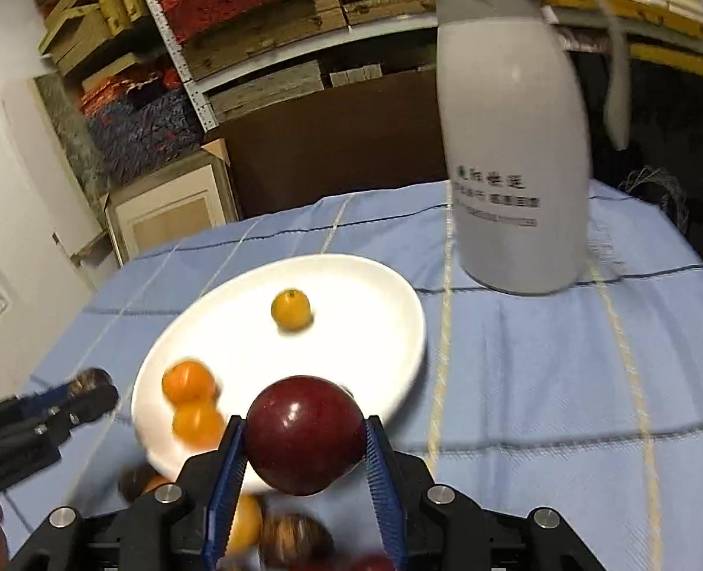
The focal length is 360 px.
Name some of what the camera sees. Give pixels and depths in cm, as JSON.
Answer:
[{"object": "dark red round fruit", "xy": [304, 442], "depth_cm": 9.8}]

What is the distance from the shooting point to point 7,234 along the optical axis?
0.888m

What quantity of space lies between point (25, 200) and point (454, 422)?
1.558 meters

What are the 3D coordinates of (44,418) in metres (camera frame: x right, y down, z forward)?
(-0.160, 0.065, 0.130)

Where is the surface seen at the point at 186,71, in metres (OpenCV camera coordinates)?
(-0.518, -0.747, 0.982)

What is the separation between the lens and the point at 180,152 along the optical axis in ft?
4.073

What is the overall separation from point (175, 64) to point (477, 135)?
116.9 centimetres

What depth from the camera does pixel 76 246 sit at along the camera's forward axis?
1.189m

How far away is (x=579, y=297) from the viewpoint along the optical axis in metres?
0.287

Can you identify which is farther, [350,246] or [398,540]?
[350,246]

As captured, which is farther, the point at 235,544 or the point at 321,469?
the point at 235,544

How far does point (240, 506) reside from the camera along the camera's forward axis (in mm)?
175

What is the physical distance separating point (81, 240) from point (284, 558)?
5.115ft

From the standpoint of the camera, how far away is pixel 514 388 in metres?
0.234

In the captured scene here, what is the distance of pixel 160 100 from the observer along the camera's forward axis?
44.33 inches

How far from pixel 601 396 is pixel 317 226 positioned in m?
0.416

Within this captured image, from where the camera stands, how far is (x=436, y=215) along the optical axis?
455 millimetres

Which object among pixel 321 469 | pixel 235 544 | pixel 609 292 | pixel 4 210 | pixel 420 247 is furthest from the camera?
pixel 4 210
